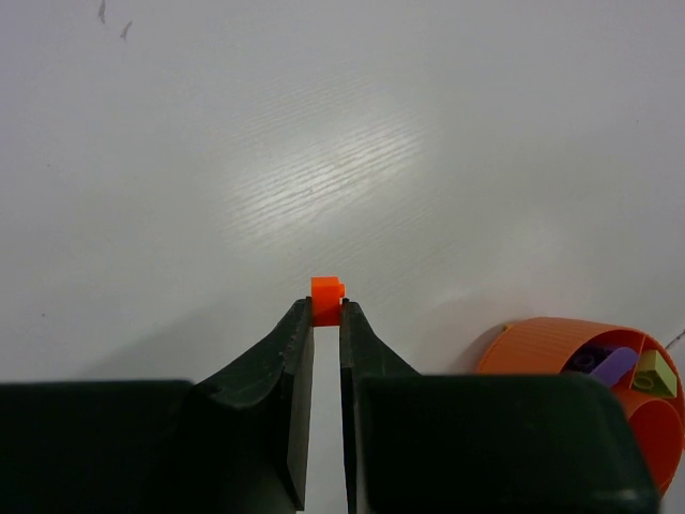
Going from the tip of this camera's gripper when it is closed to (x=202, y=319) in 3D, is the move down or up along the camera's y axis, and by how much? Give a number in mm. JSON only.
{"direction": "down", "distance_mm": 25}

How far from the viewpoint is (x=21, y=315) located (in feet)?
0.835

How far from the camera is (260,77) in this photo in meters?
0.304

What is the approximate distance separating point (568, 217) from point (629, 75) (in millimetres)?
174

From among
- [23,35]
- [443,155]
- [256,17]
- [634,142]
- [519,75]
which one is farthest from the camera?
[634,142]

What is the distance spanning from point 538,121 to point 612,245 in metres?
0.151

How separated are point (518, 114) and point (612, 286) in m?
0.201

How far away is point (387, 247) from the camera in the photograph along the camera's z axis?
0.339 m

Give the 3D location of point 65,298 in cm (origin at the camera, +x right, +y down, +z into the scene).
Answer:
(-17.7, 2.6, 26.2)

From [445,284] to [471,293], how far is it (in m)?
0.028

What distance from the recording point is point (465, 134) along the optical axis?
1.194 ft

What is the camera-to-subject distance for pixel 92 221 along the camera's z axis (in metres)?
0.267

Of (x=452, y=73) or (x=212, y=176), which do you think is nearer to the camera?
(x=212, y=176)

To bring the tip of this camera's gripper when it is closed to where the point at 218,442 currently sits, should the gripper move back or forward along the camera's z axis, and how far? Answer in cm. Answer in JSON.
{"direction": "back", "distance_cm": 10.4}

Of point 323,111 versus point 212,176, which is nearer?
point 212,176

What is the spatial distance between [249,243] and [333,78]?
0.143 m

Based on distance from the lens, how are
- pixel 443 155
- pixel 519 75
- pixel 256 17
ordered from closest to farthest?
pixel 256 17, pixel 443 155, pixel 519 75

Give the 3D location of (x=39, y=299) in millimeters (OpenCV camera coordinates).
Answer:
(-191, 26, 258)

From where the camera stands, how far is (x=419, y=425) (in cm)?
3.2

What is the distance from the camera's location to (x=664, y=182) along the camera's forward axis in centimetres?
45.1

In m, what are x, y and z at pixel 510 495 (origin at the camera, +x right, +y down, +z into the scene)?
(0.011, 0.016, 0.029)

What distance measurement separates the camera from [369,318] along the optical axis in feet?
1.093

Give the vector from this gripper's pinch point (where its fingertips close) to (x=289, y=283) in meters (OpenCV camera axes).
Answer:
(-0.036, 0.001, 0.162)

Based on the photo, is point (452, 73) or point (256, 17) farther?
point (452, 73)

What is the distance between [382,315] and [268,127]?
16.8 centimetres

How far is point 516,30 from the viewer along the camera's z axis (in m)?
0.383

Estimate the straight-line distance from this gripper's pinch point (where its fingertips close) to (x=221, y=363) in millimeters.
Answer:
176
